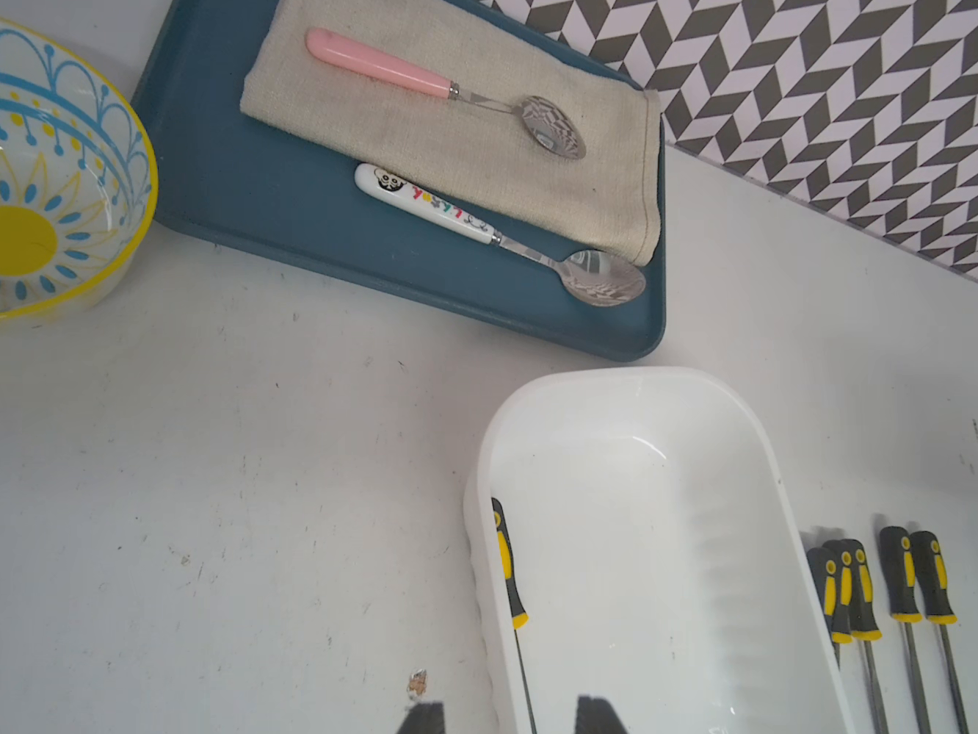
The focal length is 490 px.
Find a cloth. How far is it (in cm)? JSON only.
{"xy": [467, 152], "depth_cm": 32.1}
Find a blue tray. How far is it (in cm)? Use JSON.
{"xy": [232, 164], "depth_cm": 27.9}
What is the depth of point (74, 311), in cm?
21.3
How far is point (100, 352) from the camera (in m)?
0.234
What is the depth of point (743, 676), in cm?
28.1
